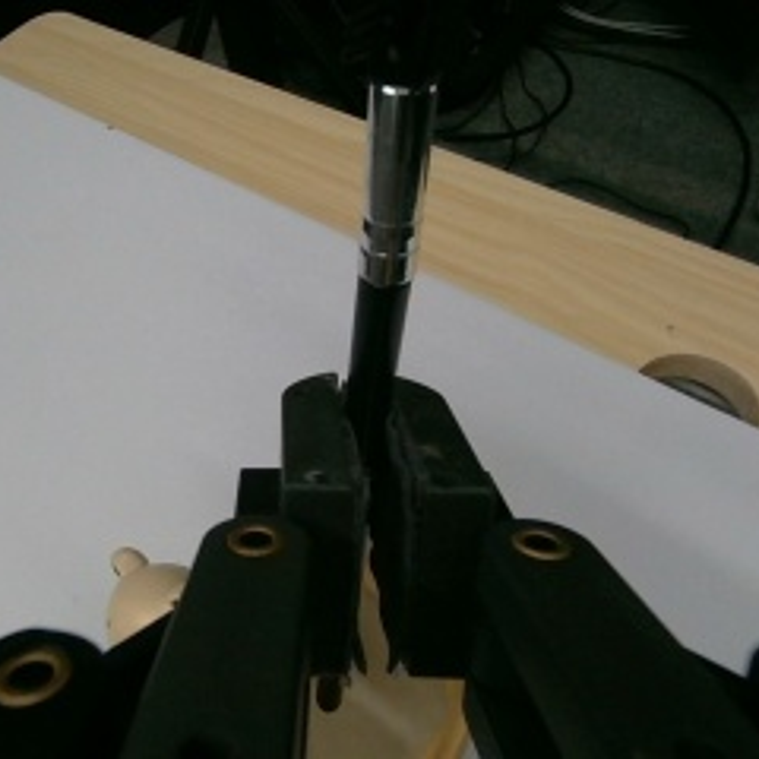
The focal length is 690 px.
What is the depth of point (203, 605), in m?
0.06
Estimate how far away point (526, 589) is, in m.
0.06
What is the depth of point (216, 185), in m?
0.37
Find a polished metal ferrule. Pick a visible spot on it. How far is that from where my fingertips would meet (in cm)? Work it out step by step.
Where the fingertips would meet: pixel (341, 419), depth ≈ 11.2 cm
Polished metal ferrule: pixel (403, 105), depth ≈ 6.7 cm
Forward = object depth − fingertip depth = 6.7 − 11.2 = -4.5 cm
Right of the fingertips ≈ 0.3 cm
Down from the fingertips ≈ -3.3 cm
Total distance = √(forward² + right² + down²) = √((-4.5)² + 0.3² + (-3.3)²) = 5.6 cm
